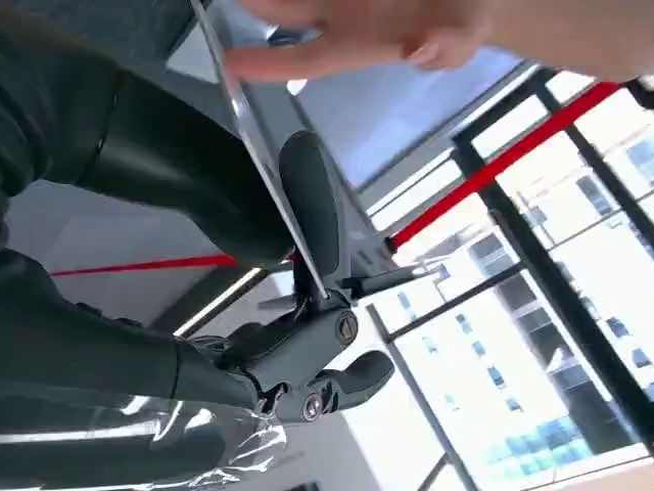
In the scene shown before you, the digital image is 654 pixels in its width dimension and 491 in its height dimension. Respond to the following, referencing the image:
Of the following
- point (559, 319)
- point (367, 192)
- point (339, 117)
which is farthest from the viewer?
point (367, 192)

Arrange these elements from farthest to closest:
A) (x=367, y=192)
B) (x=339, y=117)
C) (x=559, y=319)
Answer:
(x=367, y=192)
(x=559, y=319)
(x=339, y=117)

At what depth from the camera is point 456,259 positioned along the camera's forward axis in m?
3.467

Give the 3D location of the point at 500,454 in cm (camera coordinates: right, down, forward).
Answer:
(124.6, 150.7, 318.0)

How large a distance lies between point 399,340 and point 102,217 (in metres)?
2.495

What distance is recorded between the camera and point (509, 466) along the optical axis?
3.139m

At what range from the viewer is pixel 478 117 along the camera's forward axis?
132.37 inches

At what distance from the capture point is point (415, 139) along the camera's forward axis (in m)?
3.289

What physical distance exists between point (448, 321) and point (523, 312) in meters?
0.565

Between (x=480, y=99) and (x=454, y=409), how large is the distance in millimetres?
2311

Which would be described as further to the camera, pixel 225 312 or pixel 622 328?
pixel 225 312

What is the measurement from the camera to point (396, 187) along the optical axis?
360.7 cm

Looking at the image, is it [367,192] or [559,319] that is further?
[367,192]

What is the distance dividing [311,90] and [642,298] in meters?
2.317

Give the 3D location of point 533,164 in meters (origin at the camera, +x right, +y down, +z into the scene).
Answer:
(1.434, -0.564, 3.093)

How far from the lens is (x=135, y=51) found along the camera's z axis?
4.524ft

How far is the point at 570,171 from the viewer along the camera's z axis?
9.706ft

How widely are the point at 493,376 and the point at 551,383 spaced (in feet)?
1.276

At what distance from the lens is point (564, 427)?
2.951 meters

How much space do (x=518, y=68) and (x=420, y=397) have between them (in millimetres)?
2522

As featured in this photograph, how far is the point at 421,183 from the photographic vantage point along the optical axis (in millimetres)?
3698

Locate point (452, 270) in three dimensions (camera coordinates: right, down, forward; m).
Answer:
(0.978, 0.197, 3.489)
